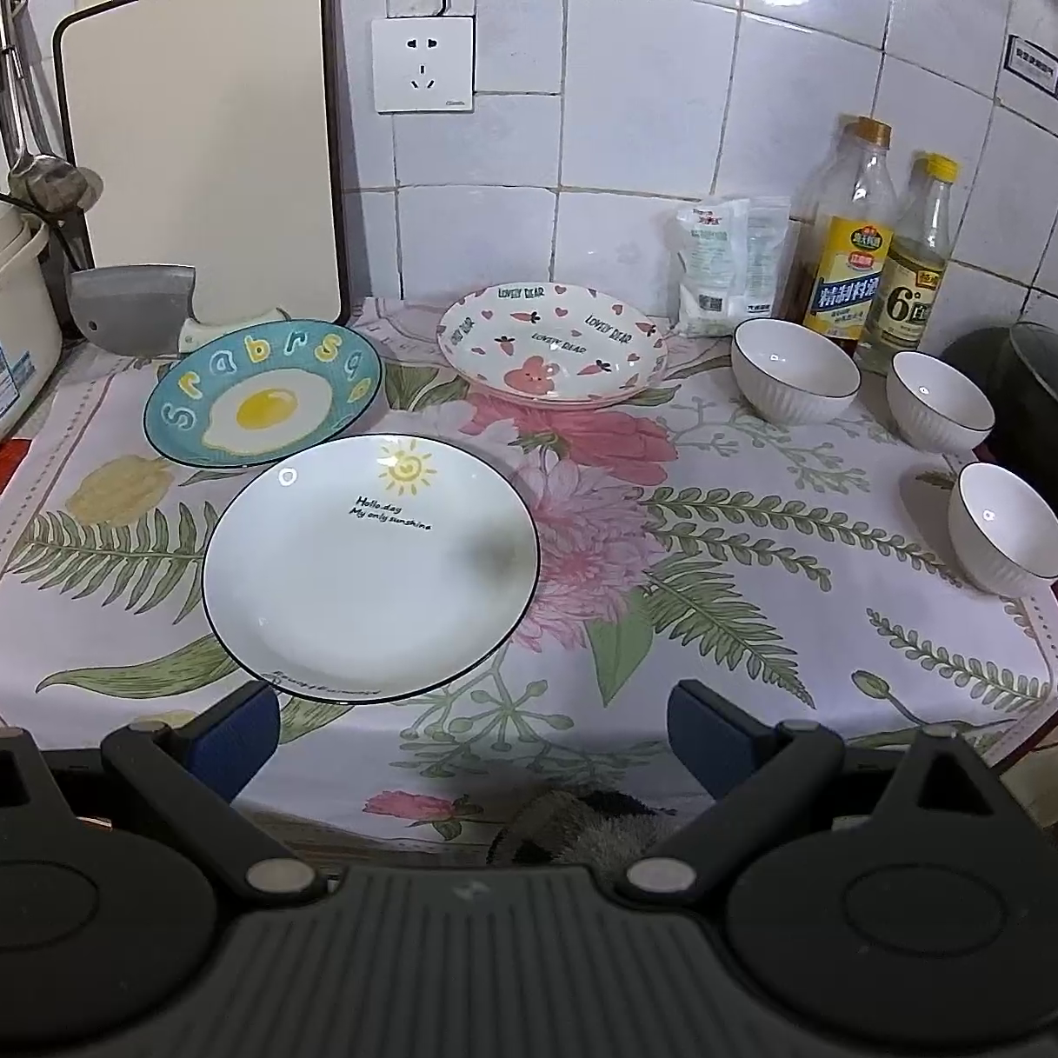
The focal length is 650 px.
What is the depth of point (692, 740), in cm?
12.6
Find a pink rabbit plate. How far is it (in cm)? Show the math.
Position in the image: (550, 344)
Endpoints: (436, 335), (667, 354)
Size in the image = √((667 - 436)² + (354 - 335)²) = 232 px
Actual size ≈ 20.1 cm
Distance = focal length · actual size / size in the image = 650 · 20.1 / 232 = 56.3 cm
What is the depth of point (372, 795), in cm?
38.8
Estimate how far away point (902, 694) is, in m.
0.338
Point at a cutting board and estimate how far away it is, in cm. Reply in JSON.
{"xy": [202, 165], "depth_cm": 48.7}
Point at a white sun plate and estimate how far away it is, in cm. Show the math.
Position in the image: (369, 566)
Endpoints: (204, 607), (536, 532)
Size in the image = √((536 - 204)² + (607 - 532)²) = 340 px
Actual size ≈ 20.3 cm
Distance = focal length · actual size / size in the image = 650 · 20.3 / 340 = 38.8 cm
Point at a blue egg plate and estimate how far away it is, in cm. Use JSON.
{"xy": [263, 396], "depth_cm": 52.8}
